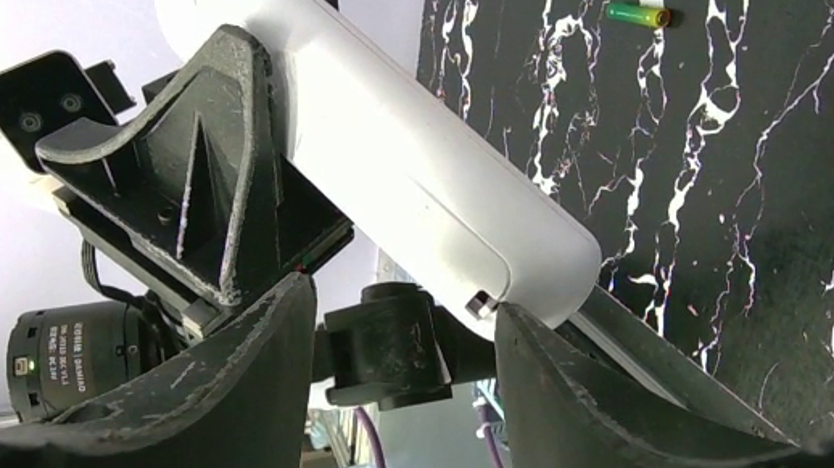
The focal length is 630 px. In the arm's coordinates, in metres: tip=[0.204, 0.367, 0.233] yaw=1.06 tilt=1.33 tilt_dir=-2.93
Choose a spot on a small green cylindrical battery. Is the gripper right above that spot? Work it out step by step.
Small green cylindrical battery: at (643, 15)
Going straight down, the gripper lands at: (469, 315)
Gap right in the image ≈ -0.149 m, ignoring height (the point only appears right of the landing spot because of the viewpoint)
Gap up in the image ≈ 0.131 m
Image right, in the arm's axes = (cos(yaw), sin(yaw)) = (cos(1.06), sin(1.06)) = (0.489, 0.872)
Image up, in the arm's axes = (-sin(yaw), cos(yaw)) = (-0.872, 0.489)
Move = gap right × image right + gap up × image up = -0.149 × (0.489, 0.872) + 0.131 × (-0.872, 0.489) = (-0.187, -0.066) m
Goal = tip + move = (0.204, 0.367) + (-0.187, -0.066) = (0.017, 0.301) m
Length of the move = √((-0.187)² + (-0.066)²) = 0.198 m
Lined up (within 0.02 m)? 0.198 ≥ 0.02, so no
